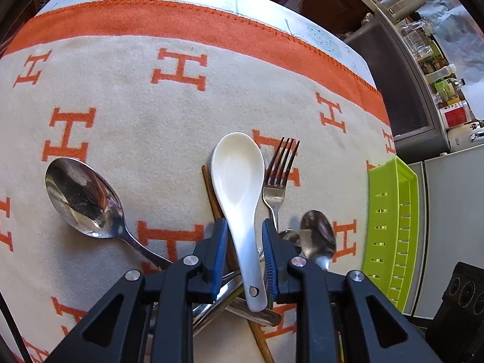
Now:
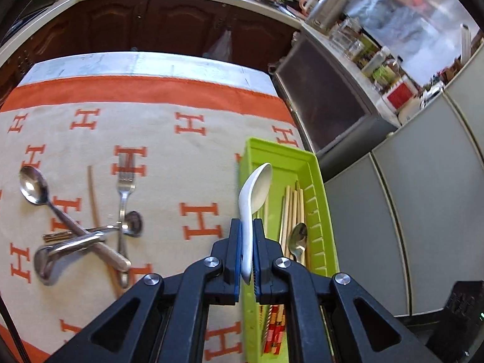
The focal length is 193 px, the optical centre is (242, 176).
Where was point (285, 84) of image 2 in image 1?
hidden
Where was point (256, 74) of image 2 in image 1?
[357, 56]
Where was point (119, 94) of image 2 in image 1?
[233, 40]
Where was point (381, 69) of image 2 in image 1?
[444, 83]
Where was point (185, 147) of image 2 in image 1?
[332, 147]
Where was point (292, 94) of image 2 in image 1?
hidden
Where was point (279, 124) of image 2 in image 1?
[385, 128]
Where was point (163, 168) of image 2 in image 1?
[317, 176]
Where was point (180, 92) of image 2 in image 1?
[311, 63]
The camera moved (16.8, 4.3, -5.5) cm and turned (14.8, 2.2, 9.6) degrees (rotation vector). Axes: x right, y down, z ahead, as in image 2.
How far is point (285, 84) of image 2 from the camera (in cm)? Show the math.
Same point in image 1: hidden, so can't triangulate
Depth ≈ 87.7 cm
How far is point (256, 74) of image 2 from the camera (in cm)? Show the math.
Same point in image 1: (357, 56)
Lens distortion: too large to triangulate
Depth ≈ 43.5 cm
